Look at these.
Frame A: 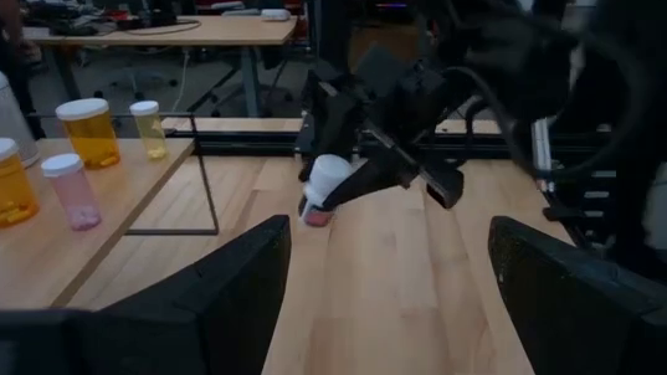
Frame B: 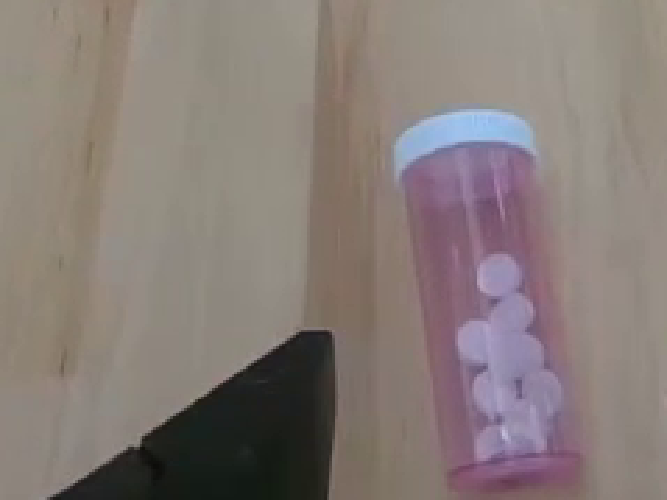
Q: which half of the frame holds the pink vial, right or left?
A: right
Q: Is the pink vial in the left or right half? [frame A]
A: left
